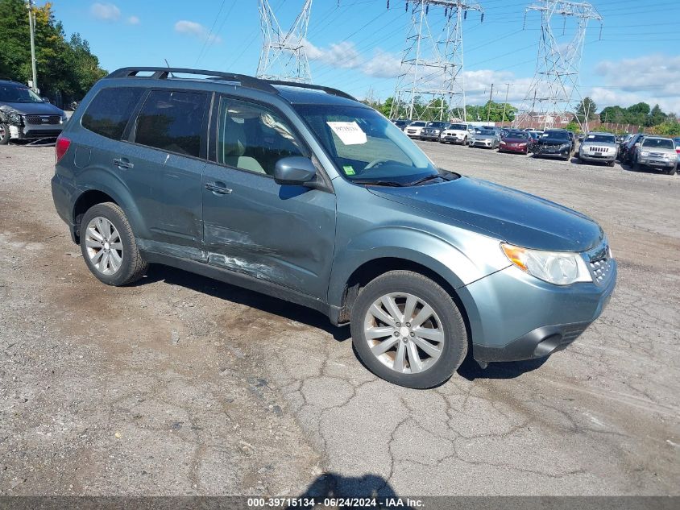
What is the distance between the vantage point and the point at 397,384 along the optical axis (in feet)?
12.5

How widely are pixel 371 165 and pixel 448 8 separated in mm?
66494

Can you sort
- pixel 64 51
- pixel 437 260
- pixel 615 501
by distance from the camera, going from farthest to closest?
pixel 64 51 > pixel 437 260 > pixel 615 501

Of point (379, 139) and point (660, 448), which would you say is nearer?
point (660, 448)

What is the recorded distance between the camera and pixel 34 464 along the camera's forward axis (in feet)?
9.17

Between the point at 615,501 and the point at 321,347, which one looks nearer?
the point at 615,501

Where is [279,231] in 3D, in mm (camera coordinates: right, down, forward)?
(-441, -172, 4101)

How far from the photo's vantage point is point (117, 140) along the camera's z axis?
198 inches

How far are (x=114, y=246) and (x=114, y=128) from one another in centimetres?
108

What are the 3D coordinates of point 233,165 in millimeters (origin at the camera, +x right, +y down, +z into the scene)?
(-837, -701, 4371)

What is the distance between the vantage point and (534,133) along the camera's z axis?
4032 centimetres

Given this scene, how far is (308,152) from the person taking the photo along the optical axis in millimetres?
4070

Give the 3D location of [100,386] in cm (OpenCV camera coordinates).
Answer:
(-153, 84, 357)

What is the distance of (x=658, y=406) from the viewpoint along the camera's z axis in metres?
3.78

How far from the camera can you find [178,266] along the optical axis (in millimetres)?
4815

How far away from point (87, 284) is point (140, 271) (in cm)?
64

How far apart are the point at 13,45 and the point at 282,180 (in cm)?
5822

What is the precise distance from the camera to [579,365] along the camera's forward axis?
171 inches

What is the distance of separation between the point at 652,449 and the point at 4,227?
24.5 feet

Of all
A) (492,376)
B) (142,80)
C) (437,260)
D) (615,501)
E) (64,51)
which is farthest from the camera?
(64,51)

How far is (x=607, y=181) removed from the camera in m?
19.3

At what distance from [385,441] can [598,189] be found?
1521 centimetres

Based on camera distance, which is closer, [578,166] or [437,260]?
[437,260]
